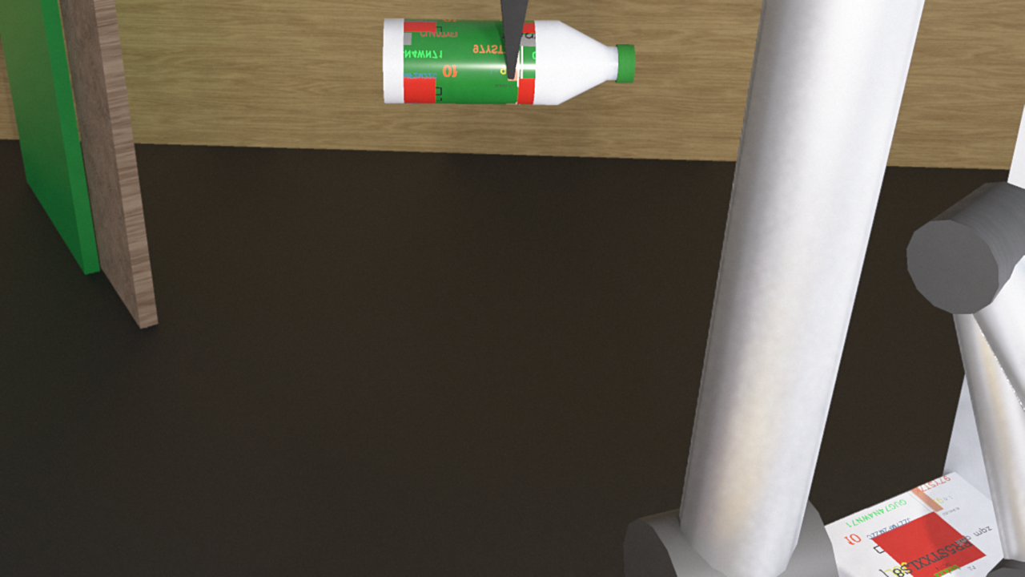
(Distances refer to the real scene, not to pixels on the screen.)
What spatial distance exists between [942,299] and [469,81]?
1.362 feet

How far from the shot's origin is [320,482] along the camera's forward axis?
2.740 metres

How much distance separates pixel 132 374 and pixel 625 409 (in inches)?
38.68

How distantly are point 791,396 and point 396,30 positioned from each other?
0.483 meters

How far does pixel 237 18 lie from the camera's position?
3.647m

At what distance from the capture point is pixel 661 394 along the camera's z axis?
2981 mm

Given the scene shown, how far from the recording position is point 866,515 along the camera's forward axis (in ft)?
4.248

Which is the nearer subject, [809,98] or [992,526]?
[809,98]

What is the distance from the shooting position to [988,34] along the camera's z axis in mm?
3605

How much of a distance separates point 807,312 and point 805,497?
15.5 centimetres

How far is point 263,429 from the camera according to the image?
2869 mm

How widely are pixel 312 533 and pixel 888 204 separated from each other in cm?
172.9

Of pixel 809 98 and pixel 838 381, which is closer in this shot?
pixel 809 98

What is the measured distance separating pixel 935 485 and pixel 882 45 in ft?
2.417

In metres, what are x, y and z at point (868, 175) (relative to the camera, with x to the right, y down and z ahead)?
(0.173, -0.055, 0.732)

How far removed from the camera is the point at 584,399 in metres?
2.964

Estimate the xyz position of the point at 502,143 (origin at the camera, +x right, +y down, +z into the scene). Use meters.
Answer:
(-0.025, -0.365, 3.807)

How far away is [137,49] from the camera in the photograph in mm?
3700

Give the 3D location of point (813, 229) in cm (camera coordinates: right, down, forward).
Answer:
(14.8, -2.9, 74.2)

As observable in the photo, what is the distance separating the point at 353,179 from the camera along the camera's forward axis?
370.0 cm

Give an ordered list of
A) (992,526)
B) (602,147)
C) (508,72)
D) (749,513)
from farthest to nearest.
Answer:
(602,147)
(992,526)
(508,72)
(749,513)

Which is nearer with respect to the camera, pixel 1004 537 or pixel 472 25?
pixel 1004 537

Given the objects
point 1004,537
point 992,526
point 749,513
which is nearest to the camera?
point 749,513
